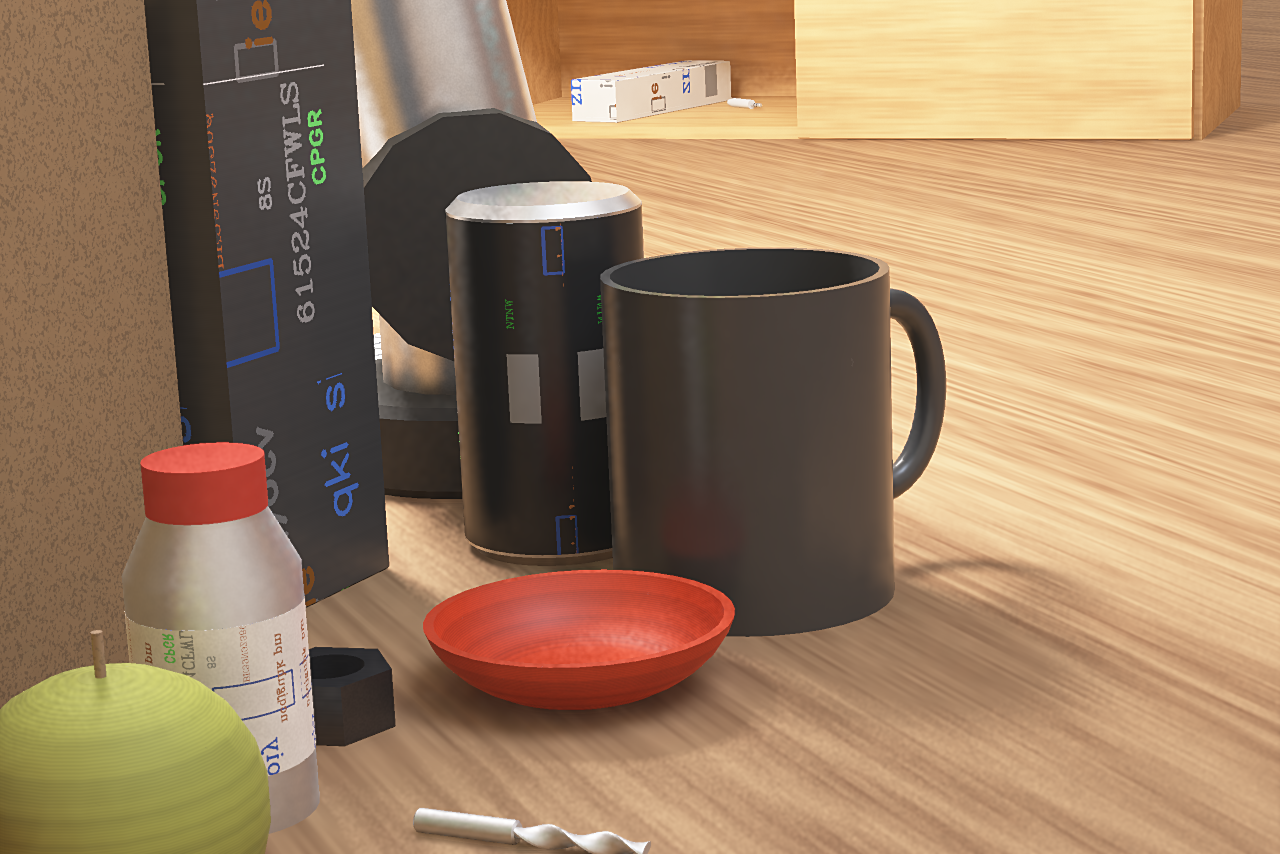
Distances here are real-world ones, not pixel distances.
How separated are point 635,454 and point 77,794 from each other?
0.27m

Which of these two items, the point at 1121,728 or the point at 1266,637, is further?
the point at 1266,637

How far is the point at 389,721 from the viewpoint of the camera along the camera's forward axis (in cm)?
65.3

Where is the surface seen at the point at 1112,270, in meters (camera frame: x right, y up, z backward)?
(0.259, 0.086, -1.301)

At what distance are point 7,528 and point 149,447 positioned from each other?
0.244ft

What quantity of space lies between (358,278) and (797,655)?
195mm

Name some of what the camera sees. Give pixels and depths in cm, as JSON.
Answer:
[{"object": "nut", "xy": [350, 694], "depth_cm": 64.1}, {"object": "bottle", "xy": [227, 605], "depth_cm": 56.9}]

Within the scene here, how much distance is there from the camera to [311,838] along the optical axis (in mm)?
582

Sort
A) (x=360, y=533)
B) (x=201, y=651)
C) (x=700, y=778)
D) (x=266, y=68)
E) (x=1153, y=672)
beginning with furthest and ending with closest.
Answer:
(x=360, y=533) → (x=266, y=68) → (x=1153, y=672) → (x=700, y=778) → (x=201, y=651)

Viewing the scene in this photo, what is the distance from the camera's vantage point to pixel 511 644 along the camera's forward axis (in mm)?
700

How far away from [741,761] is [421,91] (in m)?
0.35

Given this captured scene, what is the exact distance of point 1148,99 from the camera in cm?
183.0

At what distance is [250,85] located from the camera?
28.24 inches

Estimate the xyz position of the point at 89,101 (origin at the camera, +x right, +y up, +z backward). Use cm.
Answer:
(-15.5, 9.2, -66.9)

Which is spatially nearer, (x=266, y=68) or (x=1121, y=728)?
(x=1121, y=728)

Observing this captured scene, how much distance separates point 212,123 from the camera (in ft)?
2.31

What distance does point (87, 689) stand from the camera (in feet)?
1.67

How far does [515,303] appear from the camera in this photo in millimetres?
775
